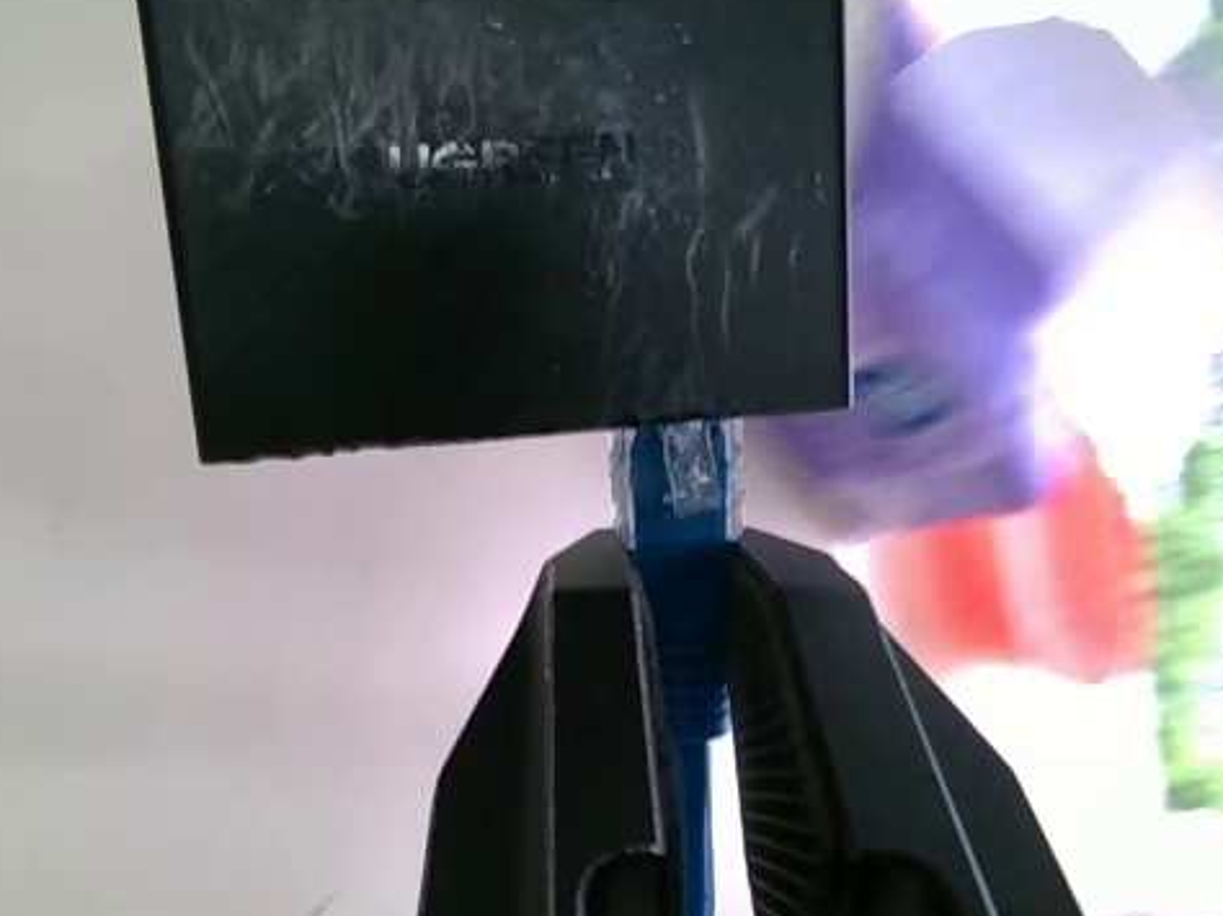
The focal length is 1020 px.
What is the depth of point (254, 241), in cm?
6.9
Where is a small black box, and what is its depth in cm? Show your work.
Position in the image: (501, 156)
Edge pixels: (164, 180), (845, 172)
Size in the image = sqrt((845 - 164)**2 + (180 - 172)**2) = 681 px
True size ~ 4.8 cm
Distance = focal length * true size / size in the image = 1020 * 4.8 / 681 = 7.2 cm
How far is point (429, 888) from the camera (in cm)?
6.1
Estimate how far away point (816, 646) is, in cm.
7.2
